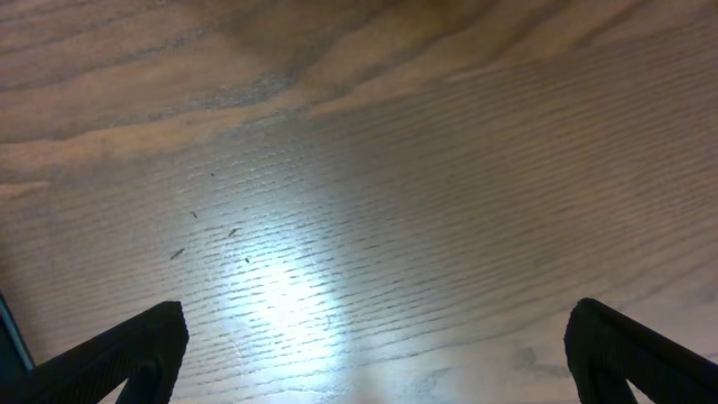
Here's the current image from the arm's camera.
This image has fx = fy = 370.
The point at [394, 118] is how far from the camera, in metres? 0.191 m
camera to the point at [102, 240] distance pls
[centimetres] 20.1 cm
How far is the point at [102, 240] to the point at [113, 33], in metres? 0.109 m
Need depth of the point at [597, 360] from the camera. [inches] 3.1 in
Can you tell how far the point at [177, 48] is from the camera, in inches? 6.9 in
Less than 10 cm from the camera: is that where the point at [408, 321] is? No
